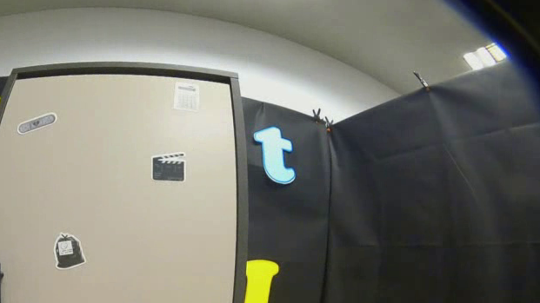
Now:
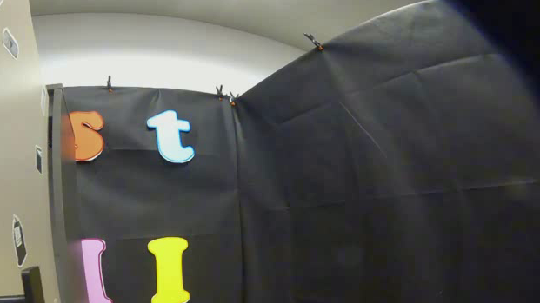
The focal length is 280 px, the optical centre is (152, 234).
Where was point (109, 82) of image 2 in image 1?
hidden
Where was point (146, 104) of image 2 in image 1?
[251, 117]
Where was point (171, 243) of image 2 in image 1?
[265, 267]
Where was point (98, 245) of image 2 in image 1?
hidden
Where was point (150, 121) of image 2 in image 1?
[257, 136]
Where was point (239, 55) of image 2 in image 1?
[335, 82]
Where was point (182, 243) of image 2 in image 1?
[274, 268]
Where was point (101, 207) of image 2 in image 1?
hidden
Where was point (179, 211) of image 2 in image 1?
[274, 234]
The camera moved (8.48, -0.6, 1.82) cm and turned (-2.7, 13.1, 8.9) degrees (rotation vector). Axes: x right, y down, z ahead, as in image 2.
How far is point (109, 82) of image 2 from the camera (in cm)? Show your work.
Match in image 1: hidden, so can't triangulate
Depth: about 77.7 cm
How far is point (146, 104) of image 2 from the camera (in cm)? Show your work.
Match in image 1: (251, 117)
Lens distortion: too large to triangulate
Depth: about 77.6 cm
